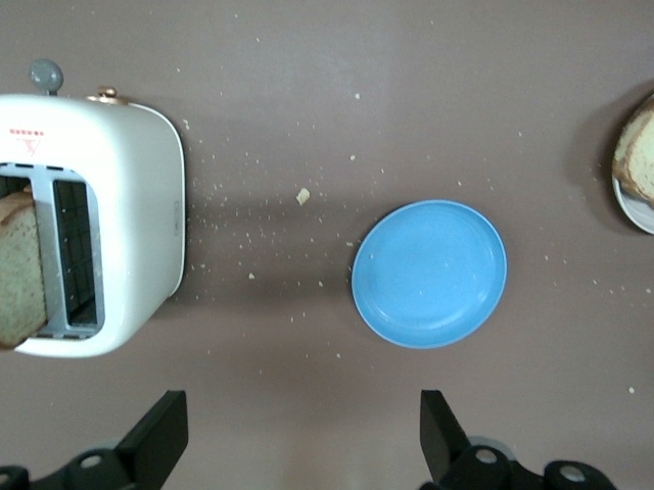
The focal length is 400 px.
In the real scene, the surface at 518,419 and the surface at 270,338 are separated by 40 centimeters, point to point.
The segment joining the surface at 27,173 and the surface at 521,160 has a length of 51 centimeters.
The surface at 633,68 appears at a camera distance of 46 centimeters.
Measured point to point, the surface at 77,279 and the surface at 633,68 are 64 centimeters apart.
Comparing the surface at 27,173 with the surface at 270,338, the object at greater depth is the surface at 270,338.
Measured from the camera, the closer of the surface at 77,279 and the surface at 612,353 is the surface at 77,279.
